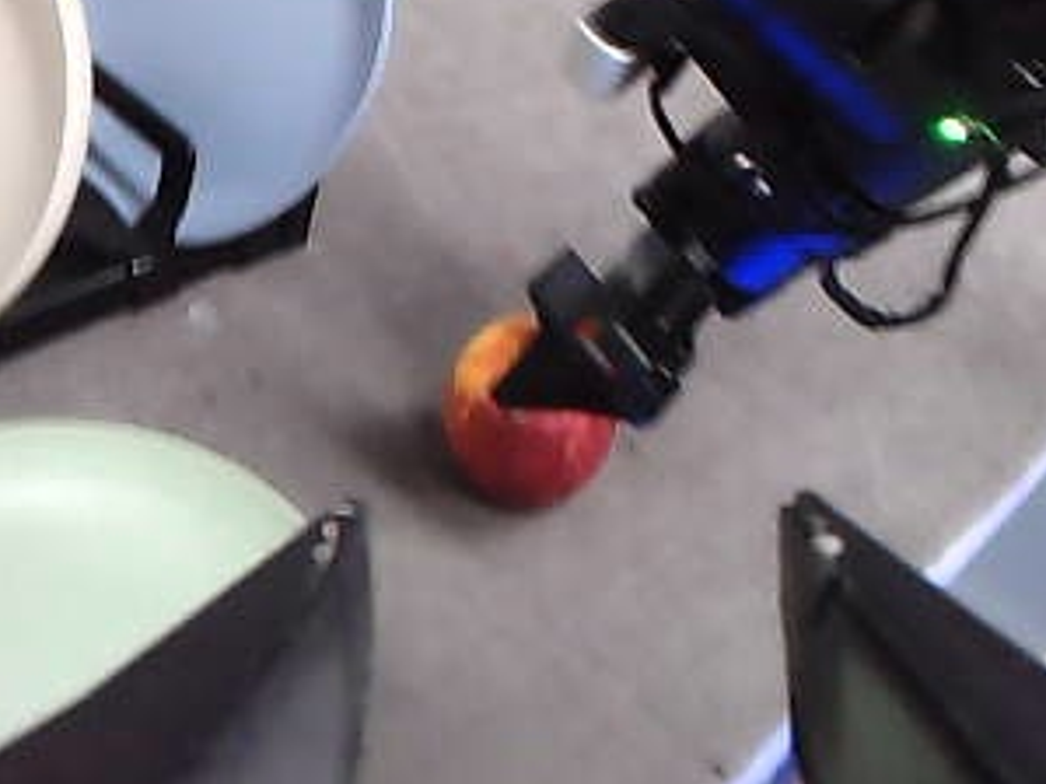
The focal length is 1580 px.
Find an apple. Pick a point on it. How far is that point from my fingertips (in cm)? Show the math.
Where the fingertips would meet: pixel (577, 550), depth ≈ 13.3 cm
Apple: pixel (526, 456), depth ≈ 62.9 cm
Ahead = object depth − fingertip depth = 62.9 − 13.3 = 49.6 cm
Right of the fingertips ≈ -2.0 cm
Down from the fingertips ≈ 6.3 cm
Straight-line distance = √(ahead² + right² + down²) = √(49.6² + (-2.0)² + 6.3²) = 50.0 cm
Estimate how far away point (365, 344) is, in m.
0.711
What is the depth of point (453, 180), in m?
0.830
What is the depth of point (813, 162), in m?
0.522
